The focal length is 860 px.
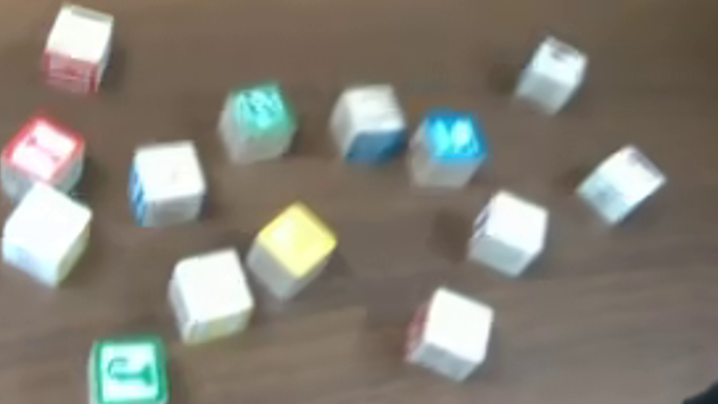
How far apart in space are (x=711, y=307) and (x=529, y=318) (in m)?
0.123

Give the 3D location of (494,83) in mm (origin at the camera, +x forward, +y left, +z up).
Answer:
(575, -89, 80)

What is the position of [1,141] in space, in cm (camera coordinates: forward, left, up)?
(43.6, 18.9, 3.2)

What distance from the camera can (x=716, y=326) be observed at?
0.523 metres

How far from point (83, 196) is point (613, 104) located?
363mm

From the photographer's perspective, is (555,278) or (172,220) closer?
(172,220)

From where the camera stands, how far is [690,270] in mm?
539

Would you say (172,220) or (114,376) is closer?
(114,376)

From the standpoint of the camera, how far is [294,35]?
54.1 centimetres

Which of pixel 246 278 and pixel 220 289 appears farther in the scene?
pixel 246 278

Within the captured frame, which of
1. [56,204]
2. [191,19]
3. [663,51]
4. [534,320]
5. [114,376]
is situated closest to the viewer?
[114,376]

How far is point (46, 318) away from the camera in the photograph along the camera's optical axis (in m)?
0.396

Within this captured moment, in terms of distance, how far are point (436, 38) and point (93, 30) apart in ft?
0.771

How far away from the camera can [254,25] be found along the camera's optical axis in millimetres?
536

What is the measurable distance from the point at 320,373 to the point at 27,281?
148 millimetres

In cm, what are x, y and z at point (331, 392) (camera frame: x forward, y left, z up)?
(42.4, 1.4, -9.1)

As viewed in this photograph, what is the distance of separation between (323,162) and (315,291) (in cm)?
8.3

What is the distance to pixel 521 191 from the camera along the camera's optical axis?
0.530 meters

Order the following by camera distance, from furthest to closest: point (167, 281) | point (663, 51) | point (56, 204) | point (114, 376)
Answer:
point (663, 51) → point (167, 281) → point (56, 204) → point (114, 376)

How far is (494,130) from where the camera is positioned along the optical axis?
1.808 ft

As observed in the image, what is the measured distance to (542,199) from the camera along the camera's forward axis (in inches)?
20.98

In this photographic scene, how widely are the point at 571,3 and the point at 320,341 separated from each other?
35.2 cm

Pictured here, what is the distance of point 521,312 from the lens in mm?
485
